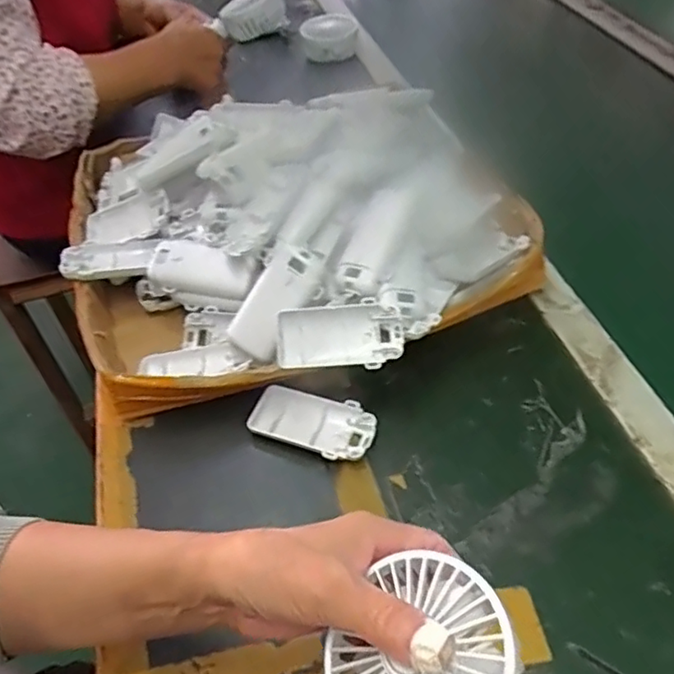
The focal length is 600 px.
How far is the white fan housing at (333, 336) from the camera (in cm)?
46.5
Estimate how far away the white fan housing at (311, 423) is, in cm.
47.5
